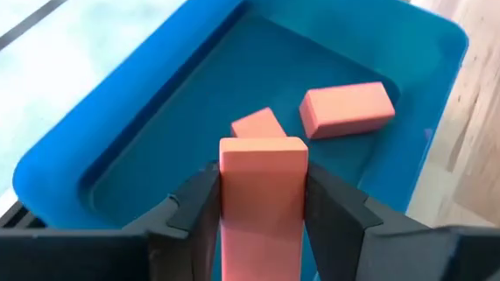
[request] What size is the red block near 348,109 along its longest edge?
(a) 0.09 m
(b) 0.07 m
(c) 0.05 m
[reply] b
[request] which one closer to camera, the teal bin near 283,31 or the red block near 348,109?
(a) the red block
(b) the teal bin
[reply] a
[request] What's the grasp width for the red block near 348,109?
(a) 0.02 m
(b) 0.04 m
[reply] b
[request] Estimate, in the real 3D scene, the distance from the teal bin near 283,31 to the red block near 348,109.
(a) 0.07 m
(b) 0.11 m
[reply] b
